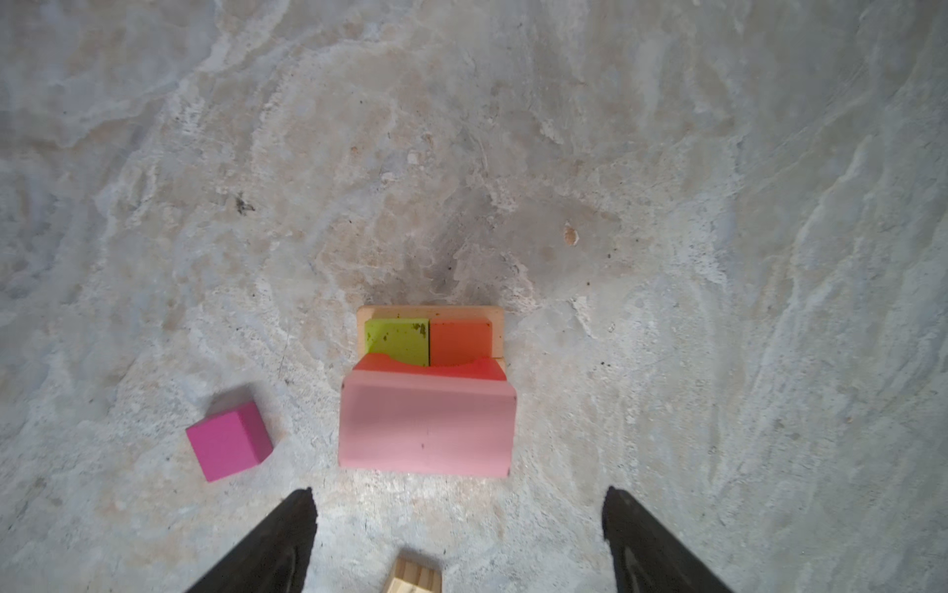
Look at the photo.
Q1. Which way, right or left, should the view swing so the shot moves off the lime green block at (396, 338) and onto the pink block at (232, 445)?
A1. Left

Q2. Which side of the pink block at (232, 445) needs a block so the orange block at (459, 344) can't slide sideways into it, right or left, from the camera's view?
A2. Right

